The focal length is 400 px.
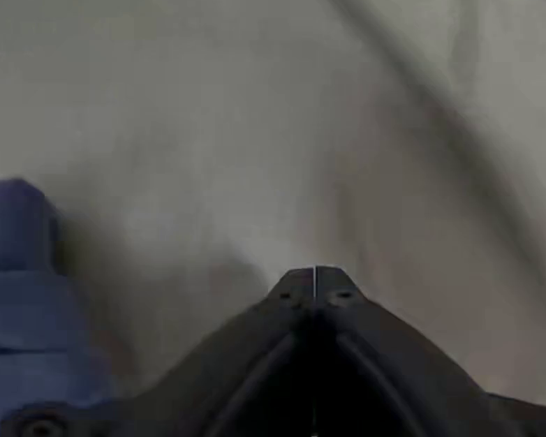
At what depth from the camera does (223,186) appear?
0.561 feet

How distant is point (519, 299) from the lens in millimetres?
147

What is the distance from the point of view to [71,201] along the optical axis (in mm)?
171

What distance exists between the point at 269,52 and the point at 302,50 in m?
0.018

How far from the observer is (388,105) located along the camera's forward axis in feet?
0.604

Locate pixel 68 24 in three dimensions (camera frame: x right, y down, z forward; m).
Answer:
(-0.139, -0.117, 0.218)

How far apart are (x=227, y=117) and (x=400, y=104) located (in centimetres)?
8.6

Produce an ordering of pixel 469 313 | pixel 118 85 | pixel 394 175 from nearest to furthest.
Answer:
pixel 469 313 < pixel 394 175 < pixel 118 85

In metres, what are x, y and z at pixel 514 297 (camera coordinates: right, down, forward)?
(0.099, 0.039, 0.148)

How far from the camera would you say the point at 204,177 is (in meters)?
0.173

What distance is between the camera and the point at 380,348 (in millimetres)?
77

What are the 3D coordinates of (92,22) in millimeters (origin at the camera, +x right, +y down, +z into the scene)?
(-120, -117, 217)

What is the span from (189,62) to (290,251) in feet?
0.379

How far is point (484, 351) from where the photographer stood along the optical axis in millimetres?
141

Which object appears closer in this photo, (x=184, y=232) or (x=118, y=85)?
(x=184, y=232)

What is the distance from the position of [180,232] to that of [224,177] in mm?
31

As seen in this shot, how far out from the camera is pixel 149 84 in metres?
0.194

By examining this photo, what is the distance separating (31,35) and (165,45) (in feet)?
0.350

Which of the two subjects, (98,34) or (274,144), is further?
(98,34)

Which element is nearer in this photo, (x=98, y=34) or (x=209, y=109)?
(x=209, y=109)

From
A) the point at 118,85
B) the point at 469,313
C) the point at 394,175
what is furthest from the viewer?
the point at 118,85

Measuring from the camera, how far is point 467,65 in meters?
0.191

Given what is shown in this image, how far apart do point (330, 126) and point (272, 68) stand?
0.047m
